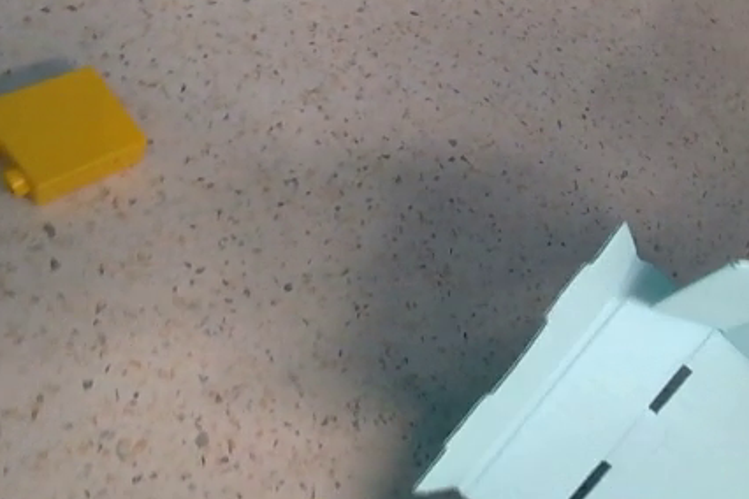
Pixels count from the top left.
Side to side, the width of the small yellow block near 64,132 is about 3.9 centimeters.
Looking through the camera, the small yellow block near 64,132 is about 21.7 centimeters away.
